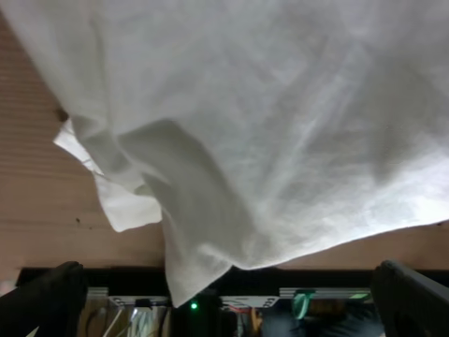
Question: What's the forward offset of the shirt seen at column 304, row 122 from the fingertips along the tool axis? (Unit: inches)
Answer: 0.8 inches

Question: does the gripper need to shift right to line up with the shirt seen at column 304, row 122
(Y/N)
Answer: Y

